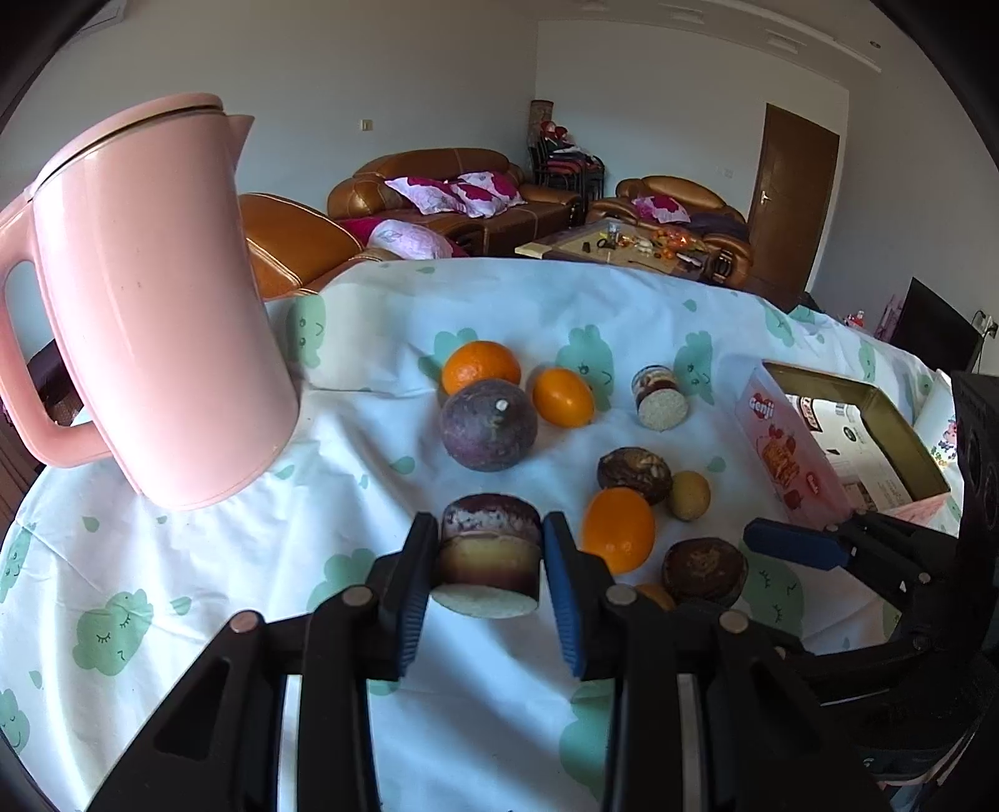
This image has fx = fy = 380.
### If the pink kettle is pushed straight away from the purple fruit near x=487, y=421, which way does the pink kettle slide in the image, left or right? Return JSON.
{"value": "left"}

### If the pink kettle were nudged slightly to the left from the camera's view, would the pink kettle and the purple fruit near x=487, y=421 end up further apart or closer together? Return JSON.
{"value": "further apart"}

